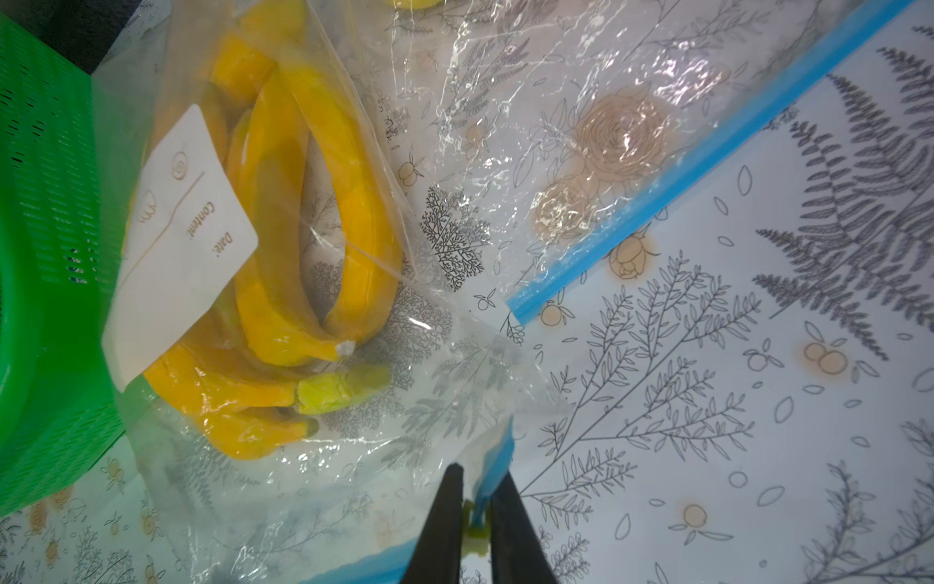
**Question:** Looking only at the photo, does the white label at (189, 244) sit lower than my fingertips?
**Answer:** No.

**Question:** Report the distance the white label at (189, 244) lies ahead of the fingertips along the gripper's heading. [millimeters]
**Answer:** 89 mm.

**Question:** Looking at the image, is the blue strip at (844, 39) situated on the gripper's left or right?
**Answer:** Right.

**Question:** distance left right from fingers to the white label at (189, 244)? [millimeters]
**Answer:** Left: 139 mm.

